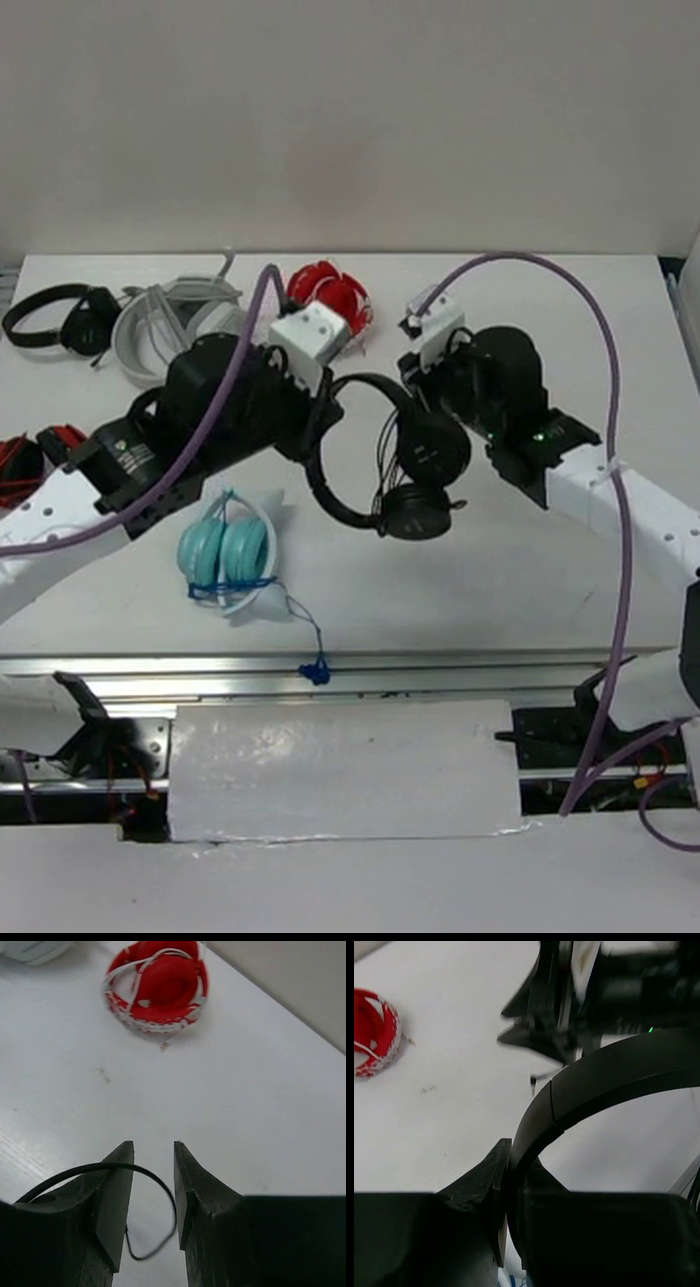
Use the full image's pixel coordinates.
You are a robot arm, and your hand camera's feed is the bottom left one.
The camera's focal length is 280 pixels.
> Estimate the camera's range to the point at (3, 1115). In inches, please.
about 13in
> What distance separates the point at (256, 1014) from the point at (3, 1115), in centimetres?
about 41cm
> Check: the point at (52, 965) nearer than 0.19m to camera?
no
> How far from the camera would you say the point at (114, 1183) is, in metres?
about 0.10m
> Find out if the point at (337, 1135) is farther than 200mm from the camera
yes
